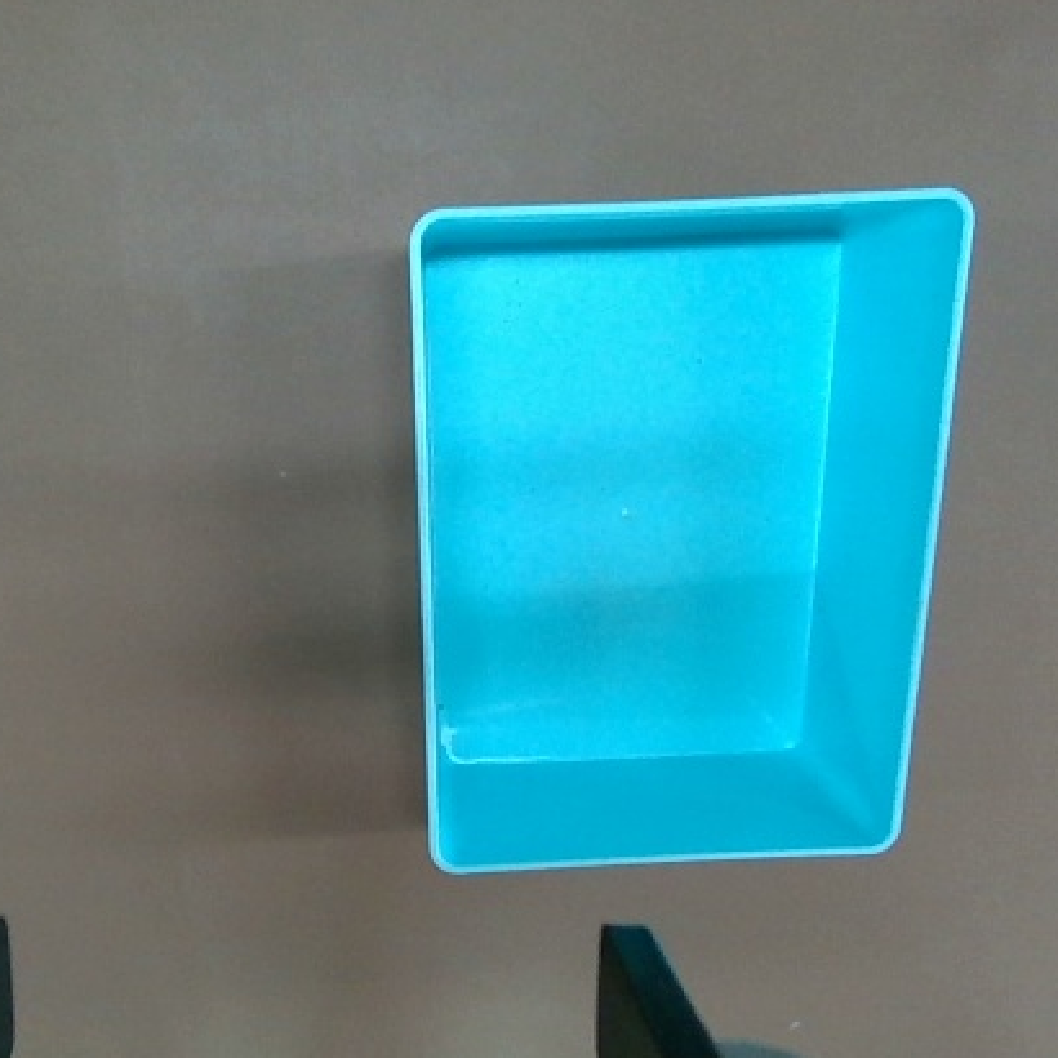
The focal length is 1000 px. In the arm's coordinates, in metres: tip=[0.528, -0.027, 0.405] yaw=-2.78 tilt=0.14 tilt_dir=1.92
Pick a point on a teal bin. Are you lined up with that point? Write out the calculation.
Teal bin: at (687, 401)
Going straight down, the gripper lands at: (354, 507)
Gap right in the image: about 0.181 m
Gap up in the image: about 0.058 m
Image right, in the arm's axes = (cos(yaw), sin(yaw)) = (cos(-2.78), sin(-2.78)) = (-0.935, -0.354)
Image up, in the arm's axes = (-sin(yaw), cos(yaw)) = (0.354, -0.935)
Move = gap right * image right + gap up * image up = 0.181 * (-0.935, -0.354) + 0.058 * (0.354, -0.935) = (-0.149, -0.118) m
Target = tip + move = (0.528, -0.027) + (-0.149, -0.118) = (0.379, -0.145) m
Length of the move = sqrt((-0.149)^2 + (-0.118)^2) = 0.190 m
Lined up (within 0.02 m)? 0.190 >= 0.02, so no
